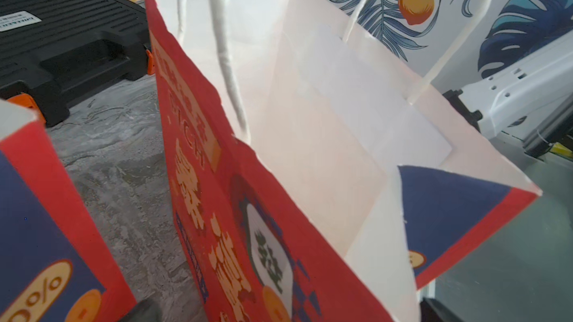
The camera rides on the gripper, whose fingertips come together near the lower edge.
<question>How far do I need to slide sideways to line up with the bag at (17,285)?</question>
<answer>93 mm to the left.</answer>
